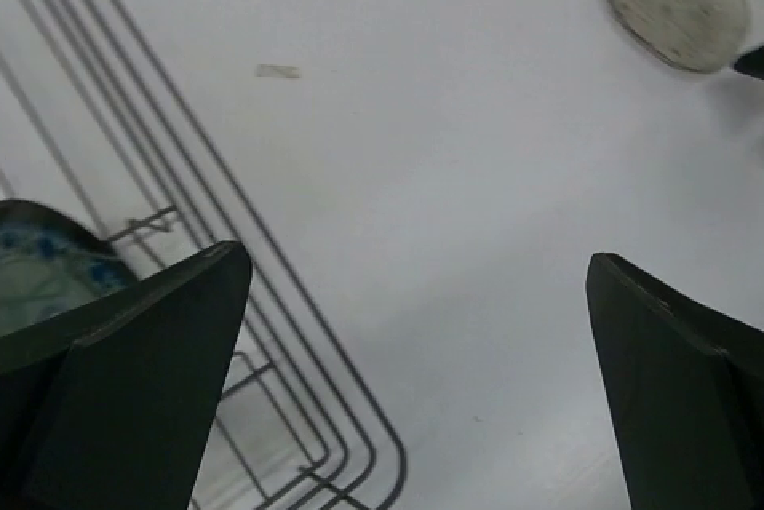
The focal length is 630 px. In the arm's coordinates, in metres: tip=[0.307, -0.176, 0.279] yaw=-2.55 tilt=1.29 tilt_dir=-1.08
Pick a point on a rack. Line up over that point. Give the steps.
Rack: pixel (75, 120)
Where the gripper would land: (292, 374)
Gap right in the picture: about -0.149 m
Gap up in the picture: about 0.147 m
Picture right, in the arm's axes = (cos(yaw), sin(yaw)) = (cos(-2.55), sin(-2.55)) = (-0.830, -0.558)
Picture up, in the arm's axes = (-sin(yaw), cos(yaw)) = (0.558, -0.830)
Move = gap right * picture right + gap up * picture up = -0.149 * (-0.830, -0.558) + 0.147 * (0.558, -0.830) = (0.206, -0.039) m
Target = tip + move = (0.307, -0.176) + (0.206, -0.039) = (0.513, -0.215) m
Distance to move = sqrt(0.206^2 + (-0.039)^2) = 0.210 m
Already lined up (within 0.02 m)? 0.210 >= 0.02, so no
